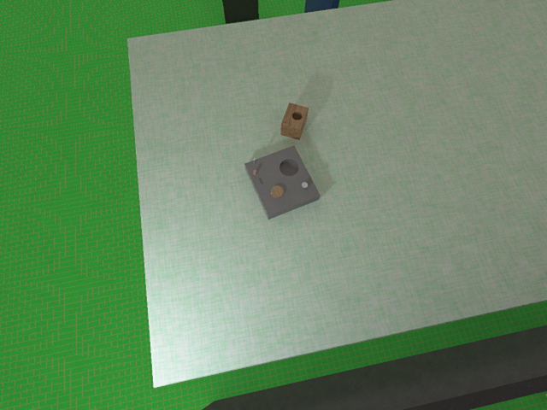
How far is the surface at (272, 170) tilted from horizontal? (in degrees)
about 0 degrees

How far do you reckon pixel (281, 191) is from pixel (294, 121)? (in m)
about 0.20 m

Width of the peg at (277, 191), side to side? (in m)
about 0.03 m

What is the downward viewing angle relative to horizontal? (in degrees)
about 67 degrees

